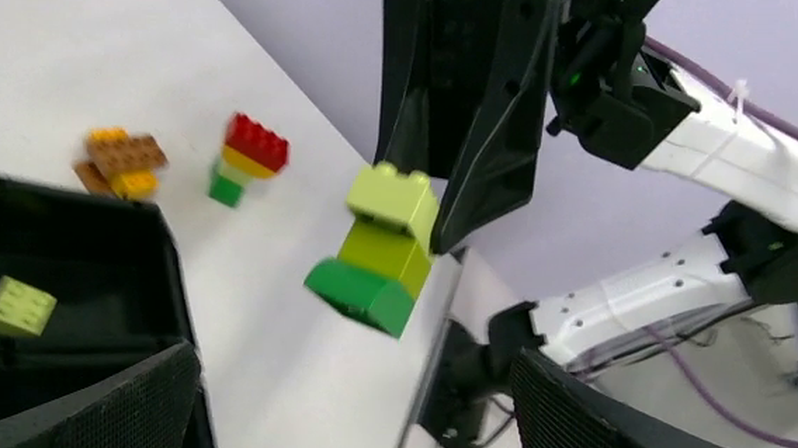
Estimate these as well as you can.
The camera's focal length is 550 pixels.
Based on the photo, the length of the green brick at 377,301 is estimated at 47 millimeters.
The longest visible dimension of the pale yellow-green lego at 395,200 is 38 millimeters.
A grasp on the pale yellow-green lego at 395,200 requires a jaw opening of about 24 millimeters.
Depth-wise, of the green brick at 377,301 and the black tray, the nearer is the green brick.
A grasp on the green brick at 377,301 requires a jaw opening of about 20 millimeters.
